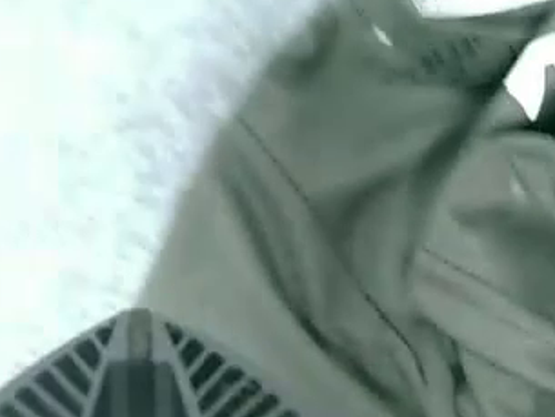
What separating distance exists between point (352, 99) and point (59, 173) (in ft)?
0.327

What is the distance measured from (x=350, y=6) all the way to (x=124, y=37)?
77 millimetres

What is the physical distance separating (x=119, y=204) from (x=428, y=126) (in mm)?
102

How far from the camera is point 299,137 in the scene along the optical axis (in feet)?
0.871

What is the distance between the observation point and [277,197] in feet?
0.858

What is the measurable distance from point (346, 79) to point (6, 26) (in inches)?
4.79

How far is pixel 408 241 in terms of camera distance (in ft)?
0.836

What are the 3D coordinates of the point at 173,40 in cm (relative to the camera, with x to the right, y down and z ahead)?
(-3.5, -5.7, 27.7)

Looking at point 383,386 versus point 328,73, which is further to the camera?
point 328,73

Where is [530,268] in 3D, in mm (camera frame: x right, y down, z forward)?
(63, 15, 214)

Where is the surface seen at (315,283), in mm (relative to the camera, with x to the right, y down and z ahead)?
(12, 23, 254)

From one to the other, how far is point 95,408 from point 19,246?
16.8 cm

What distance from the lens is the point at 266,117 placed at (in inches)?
10.55

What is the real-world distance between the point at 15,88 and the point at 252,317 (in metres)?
0.115

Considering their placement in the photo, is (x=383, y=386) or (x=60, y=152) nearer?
(x=383, y=386)

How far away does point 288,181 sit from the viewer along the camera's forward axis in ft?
0.861

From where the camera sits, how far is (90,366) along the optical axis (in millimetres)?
118

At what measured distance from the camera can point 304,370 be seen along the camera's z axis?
0.246m

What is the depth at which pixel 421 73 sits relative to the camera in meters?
0.266

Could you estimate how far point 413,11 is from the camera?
10.45 inches
